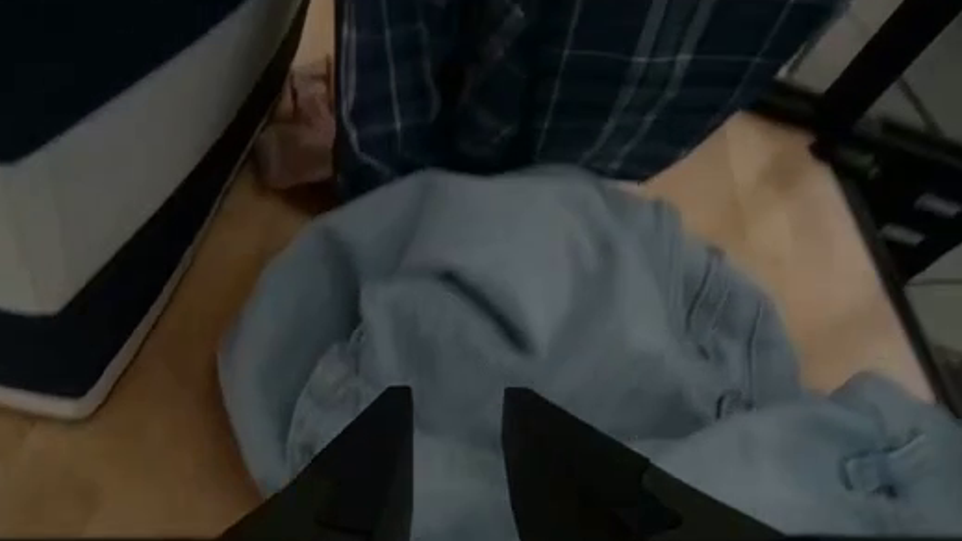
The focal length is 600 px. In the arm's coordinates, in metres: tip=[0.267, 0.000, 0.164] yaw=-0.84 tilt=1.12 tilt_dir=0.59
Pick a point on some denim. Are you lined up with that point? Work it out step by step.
Denim: pixel (456, 327)
Spot straight below the gripper: below the image
Gap right in the image ≈ 0.018 m
Gap up in the image ≈ 0.065 m
Image right, in the arm's axes = (cos(yaw), sin(yaw)) = (cos(-0.84), sin(-0.84)) = (0.667, -0.745)
Image up, in the arm's axes = (-sin(yaw), cos(yaw)) = (0.745, 0.667)
Move = gap right × image right + gap up × image up = 0.018 × (0.667, -0.745) + 0.065 × (0.745, 0.667) = (0.060, 0.030) m
New position = tip + move = (0.267, 0.000) + (0.060, 0.030) = (0.327, 0.030) m
Length of the move = √(0.060² + 0.030²) = 0.067 m
Lined up (within 0.02 m)? 0.067 ≥ 0.02, so no
